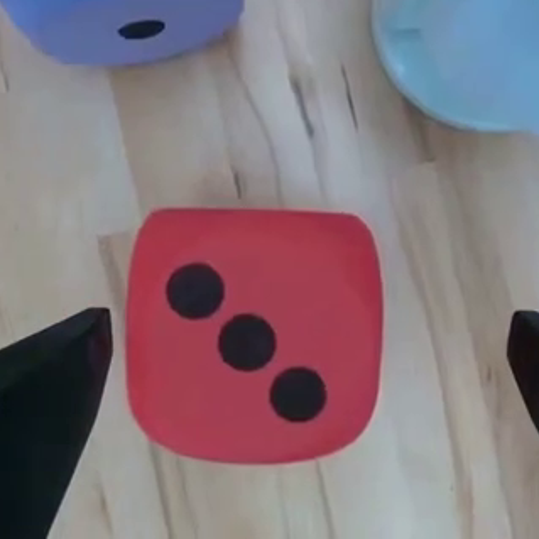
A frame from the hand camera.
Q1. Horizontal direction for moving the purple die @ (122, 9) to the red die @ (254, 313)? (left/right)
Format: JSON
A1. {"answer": "right"}

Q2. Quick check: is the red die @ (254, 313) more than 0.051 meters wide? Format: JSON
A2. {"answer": true}

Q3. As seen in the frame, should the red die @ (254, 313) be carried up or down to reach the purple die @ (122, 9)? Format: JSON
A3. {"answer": "up"}

